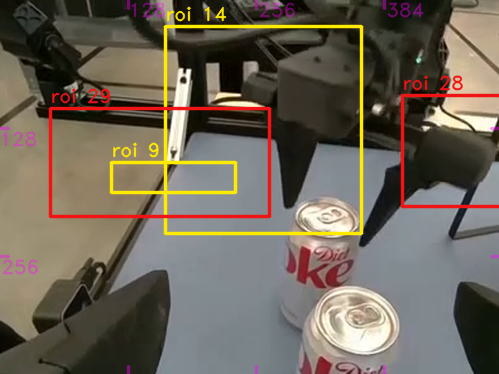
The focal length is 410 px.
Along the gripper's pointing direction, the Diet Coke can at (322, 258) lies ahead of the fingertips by 0.212 m.
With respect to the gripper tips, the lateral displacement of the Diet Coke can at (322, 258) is 0.022 m to the right.
